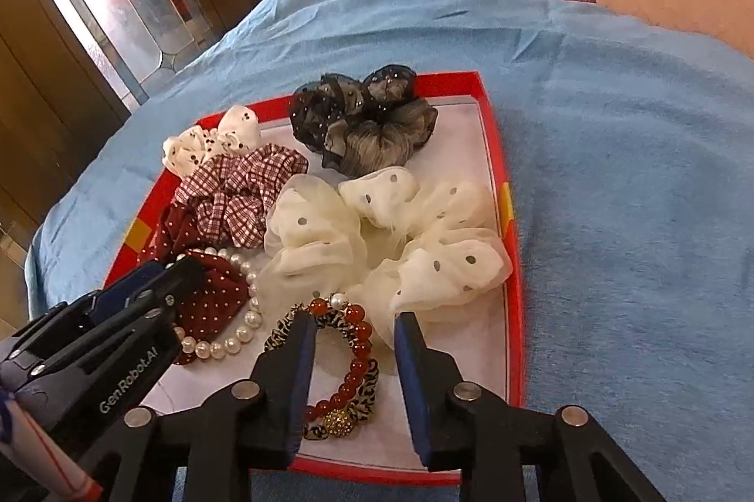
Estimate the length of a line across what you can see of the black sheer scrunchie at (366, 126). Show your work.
Actual size ≈ 8.9 cm
Edge pixels: (296, 138), (426, 102)
Apparent size = sqrt((426 - 296)^2 + (138 - 102)^2) = 135 px
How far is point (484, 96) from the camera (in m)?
0.226
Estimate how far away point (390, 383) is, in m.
0.153
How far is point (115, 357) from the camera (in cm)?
9.2
